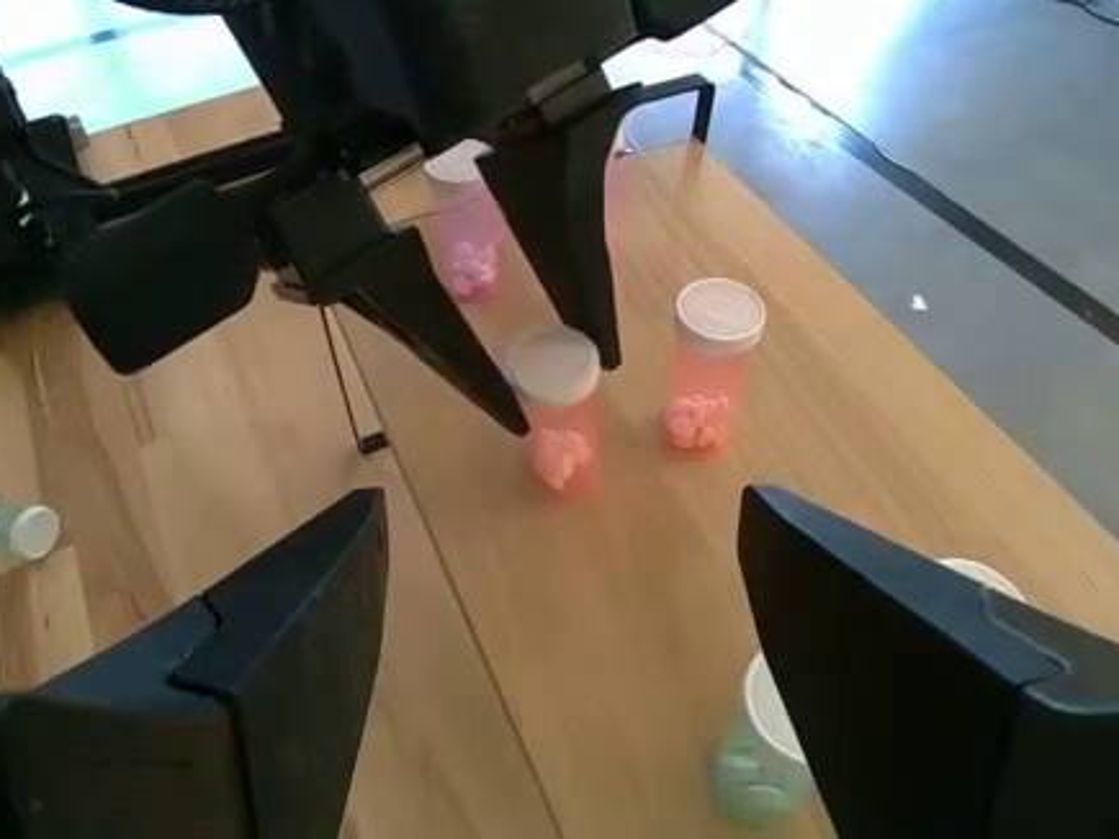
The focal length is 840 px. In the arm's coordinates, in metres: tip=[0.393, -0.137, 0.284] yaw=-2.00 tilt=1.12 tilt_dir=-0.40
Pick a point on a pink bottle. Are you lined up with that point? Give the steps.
Pink bottle: pixel (556, 438)
Going straight down, the gripper lands: below the image
Gap right in the image ≈ 0.003 m
Gap up in the image ≈ 0.120 m
Image right, in the arm's axes = (cos(yaw), sin(yaw)) = (cos(-2.00), sin(-2.00)) = (-0.416, -0.909)
Image up, in the arm's axes = (-sin(yaw), cos(yaw)) = (0.909, -0.416)
Move = gap right · image right + gap up · image up = 0.003 · (-0.416, -0.909) + 0.120 · (0.909, -0.416) = (0.108, -0.053) m
New position = tip + move = (0.393, -0.137) + (0.108, -0.053) = (0.501, -0.190) m
Distance to move = √(0.108² + (-0.053)²) = 0.120 m
Lined up (within 0.02 m)? 0.120 ≥ 0.02, so no
